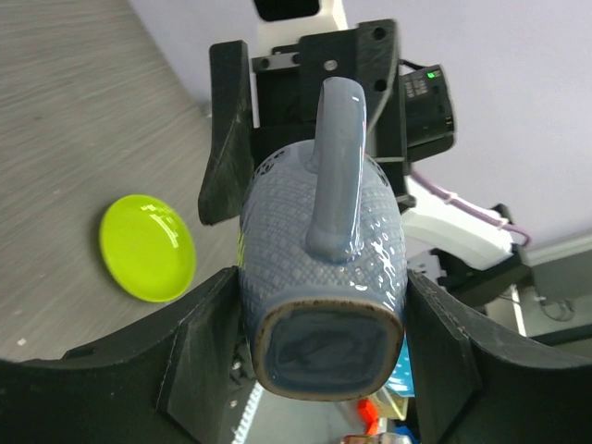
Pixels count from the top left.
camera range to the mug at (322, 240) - 118mm.
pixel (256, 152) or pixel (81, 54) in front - Pixel (256, 152).
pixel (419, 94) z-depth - 295mm.
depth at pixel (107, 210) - 519mm.
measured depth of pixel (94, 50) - 617mm.
